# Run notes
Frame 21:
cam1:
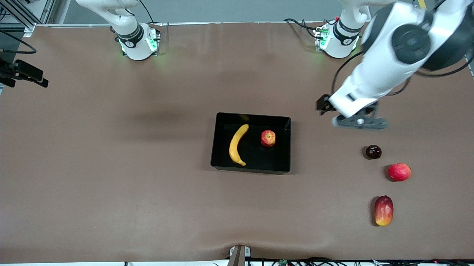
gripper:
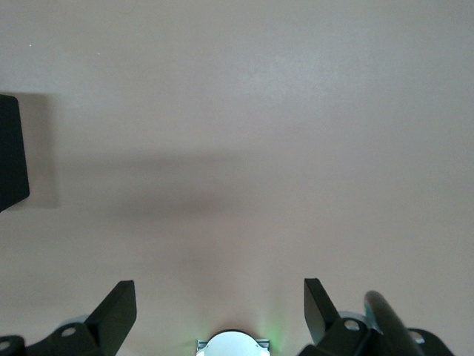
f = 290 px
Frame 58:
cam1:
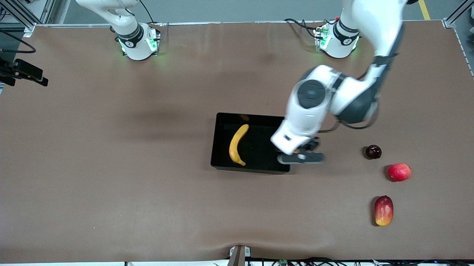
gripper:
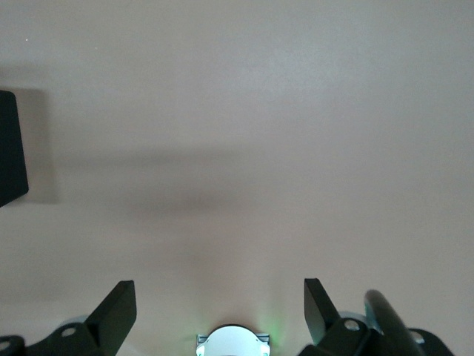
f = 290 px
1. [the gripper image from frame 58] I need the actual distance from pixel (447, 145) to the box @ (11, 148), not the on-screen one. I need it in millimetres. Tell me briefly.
899 millimetres or so.
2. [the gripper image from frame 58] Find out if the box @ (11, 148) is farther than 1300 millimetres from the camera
no
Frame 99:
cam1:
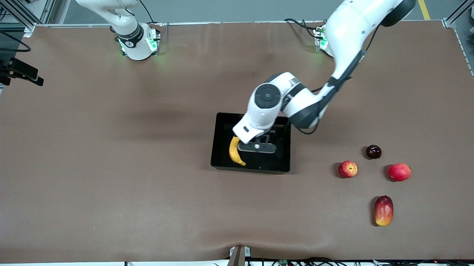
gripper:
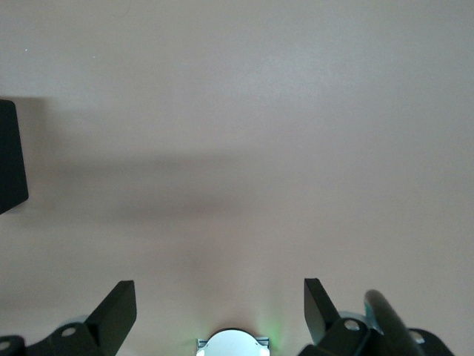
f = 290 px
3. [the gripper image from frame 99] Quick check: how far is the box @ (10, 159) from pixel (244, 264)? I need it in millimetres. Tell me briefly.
Around 552 millimetres.
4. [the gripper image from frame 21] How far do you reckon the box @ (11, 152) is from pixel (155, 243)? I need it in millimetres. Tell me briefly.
Somewhere around 349 millimetres.
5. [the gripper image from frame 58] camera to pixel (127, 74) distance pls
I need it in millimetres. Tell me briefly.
About 580 millimetres.
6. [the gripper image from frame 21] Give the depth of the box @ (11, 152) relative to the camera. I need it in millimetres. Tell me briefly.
Roughly 572 millimetres.
